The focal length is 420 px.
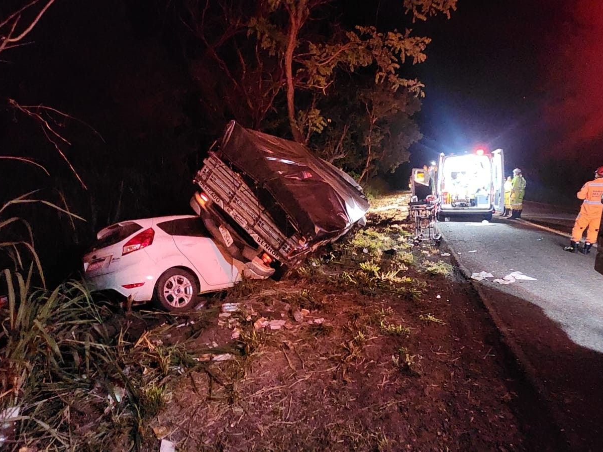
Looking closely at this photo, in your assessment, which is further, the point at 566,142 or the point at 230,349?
the point at 566,142

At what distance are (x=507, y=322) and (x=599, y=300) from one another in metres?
1.61

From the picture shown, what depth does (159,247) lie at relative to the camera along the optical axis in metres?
5.57

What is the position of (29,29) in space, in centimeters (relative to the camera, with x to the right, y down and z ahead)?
(-170, -123, 267)

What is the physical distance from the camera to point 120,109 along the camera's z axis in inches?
618

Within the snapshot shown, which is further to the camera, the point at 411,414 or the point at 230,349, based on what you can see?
the point at 230,349

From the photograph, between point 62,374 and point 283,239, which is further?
point 283,239

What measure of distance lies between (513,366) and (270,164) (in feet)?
12.7

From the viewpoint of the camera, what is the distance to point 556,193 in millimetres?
21111

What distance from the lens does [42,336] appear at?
10.8 ft

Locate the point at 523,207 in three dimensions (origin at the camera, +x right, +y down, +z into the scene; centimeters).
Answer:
(914, -78, 1717)

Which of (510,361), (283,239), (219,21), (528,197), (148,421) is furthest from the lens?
(528,197)

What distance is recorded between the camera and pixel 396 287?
19.6 feet

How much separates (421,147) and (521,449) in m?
48.4

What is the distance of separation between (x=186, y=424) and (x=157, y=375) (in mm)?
647

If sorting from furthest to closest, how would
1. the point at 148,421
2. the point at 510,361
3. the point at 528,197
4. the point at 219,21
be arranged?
1. the point at 528,197
2. the point at 219,21
3. the point at 510,361
4. the point at 148,421

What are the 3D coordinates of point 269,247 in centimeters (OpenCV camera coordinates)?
(-46, 31, 604)

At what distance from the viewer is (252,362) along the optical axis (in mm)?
4013

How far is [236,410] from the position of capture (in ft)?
11.0

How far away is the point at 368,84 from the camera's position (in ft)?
65.2

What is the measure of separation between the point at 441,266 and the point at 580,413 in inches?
160

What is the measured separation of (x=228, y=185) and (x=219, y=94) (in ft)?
35.9

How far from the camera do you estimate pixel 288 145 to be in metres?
7.74
